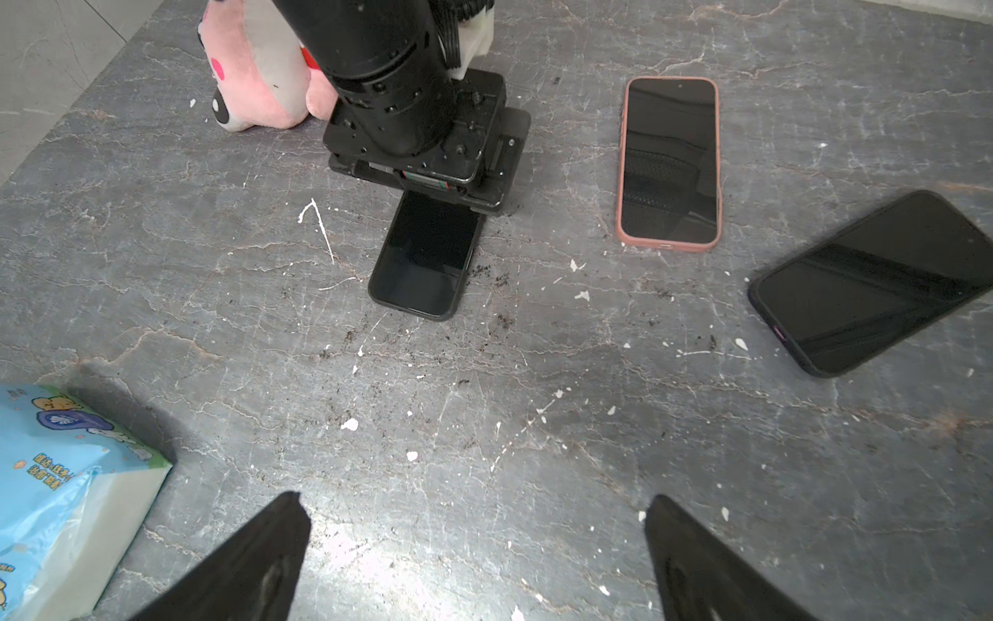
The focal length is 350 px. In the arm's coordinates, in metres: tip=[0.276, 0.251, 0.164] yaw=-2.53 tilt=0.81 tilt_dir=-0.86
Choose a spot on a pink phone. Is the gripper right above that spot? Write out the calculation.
Pink phone: at (667, 160)
Spot straight below the gripper: (503, 471)
Gap right in the image ≈ 0.137 m
Gap up in the image ≈ 0.216 m
Image right, in the arm's axes = (cos(yaw), sin(yaw)) = (cos(-2.53), sin(-2.53)) = (-0.819, -0.574)
Image up, in the arm's axes = (-sin(yaw), cos(yaw)) = (0.574, -0.819)
Move = gap right × image right + gap up × image up = 0.137 × (-0.819, -0.574) + 0.216 × (0.574, -0.819) = (0.012, -0.256) m
New position = tip + move = (0.276, 0.251) + (0.012, -0.256) = (0.288, -0.005) m
Distance to move = √(0.012² + (-0.256)²) = 0.256 m
Lined up (within 0.02 m)? 0.256 ≥ 0.02, so no
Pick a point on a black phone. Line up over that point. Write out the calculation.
Black phone: at (875, 278)
Spot straight below the gripper: (503, 471)
Gap right in the image ≈ 0.261 m
Gap up in the image ≈ 0.118 m
Image right, in the arm's axes = (cos(yaw), sin(yaw)) = (cos(-2.53), sin(-2.53)) = (-0.819, -0.574)
Image up, in the arm's axes = (-sin(yaw), cos(yaw)) = (0.574, -0.819)
Move = gap right × image right + gap up × image up = 0.261 × (-0.819, -0.574) + 0.118 × (0.574, -0.819) = (-0.146, -0.246) m
New position = tip + move = (0.276, 0.251) + (-0.146, -0.246) = (0.130, 0.005) m
Distance to move = √((-0.146)² + (-0.246)²) = 0.286 m
Lined up already (within 0.02 m)? 0.286 ≥ 0.02, so no
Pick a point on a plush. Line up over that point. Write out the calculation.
Plush: at (259, 82)
Spot straight below the gripper: (503, 471)
Gap right in the image ≈ -0.195 m
Gap up in the image ≈ 0.280 m
Image right, in the arm's axes = (cos(yaw), sin(yaw)) = (cos(-2.53), sin(-2.53)) = (-0.819, -0.574)
Image up, in the arm's axes = (-sin(yaw), cos(yaw)) = (0.574, -0.819)
Move = gap right × image right + gap up × image up = -0.195 × (-0.819, -0.574) + 0.280 × (0.574, -0.819) = (0.320, -0.117) m
New position = tip + move = (0.276, 0.251) + (0.320, -0.117) = (0.596, 0.134) m
Distance to move = √(0.320² + (-0.117)²) = 0.341 m
Lined up already (within 0.02 m)? 0.341 ≥ 0.02, so no
